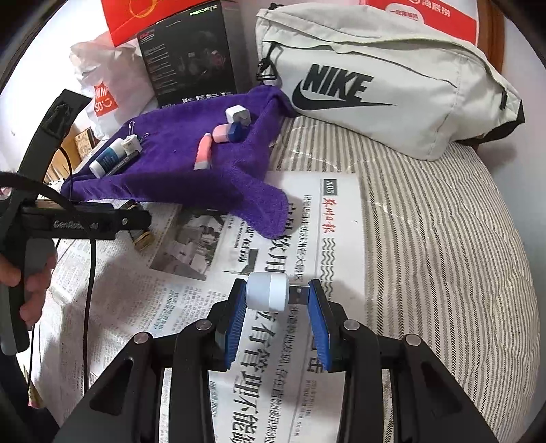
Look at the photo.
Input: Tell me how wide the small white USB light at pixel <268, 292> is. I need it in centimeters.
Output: About 2.3cm, judging by the image.
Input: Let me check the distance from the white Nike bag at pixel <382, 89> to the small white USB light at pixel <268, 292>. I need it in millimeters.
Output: About 235mm, straight-line.
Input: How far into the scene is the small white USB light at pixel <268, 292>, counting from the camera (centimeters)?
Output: Depth: 10.5cm.
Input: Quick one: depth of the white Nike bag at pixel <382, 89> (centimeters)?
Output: 17.1cm, roughly.
